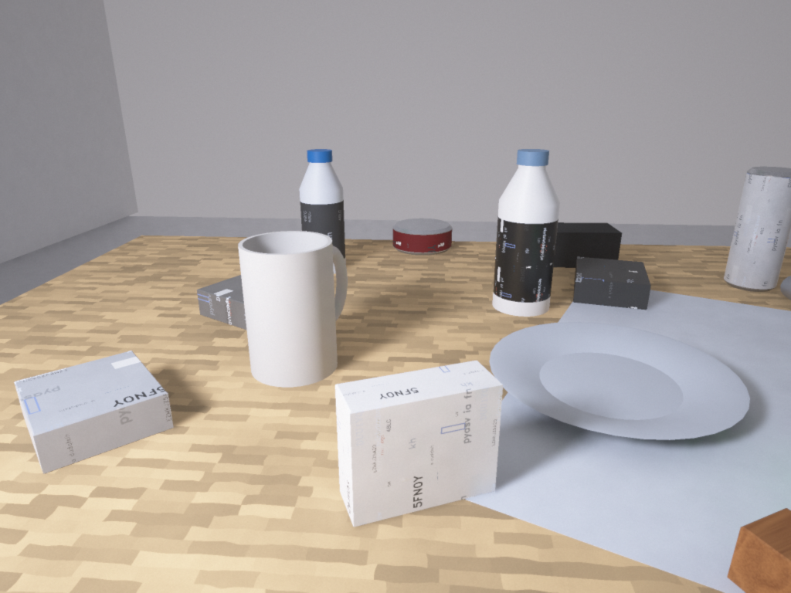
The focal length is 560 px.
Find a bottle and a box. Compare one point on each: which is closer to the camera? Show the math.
Bottle: pixel (323, 199), depth ≈ 66.2 cm
Box: pixel (92, 409), depth ≈ 35.2 cm
Comparison: 35.2 < 66.2
Answer: box
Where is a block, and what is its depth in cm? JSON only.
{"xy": [585, 242], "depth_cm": 70.7}
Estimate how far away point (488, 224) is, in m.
4.884
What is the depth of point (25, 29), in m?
3.944
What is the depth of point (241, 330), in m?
0.537
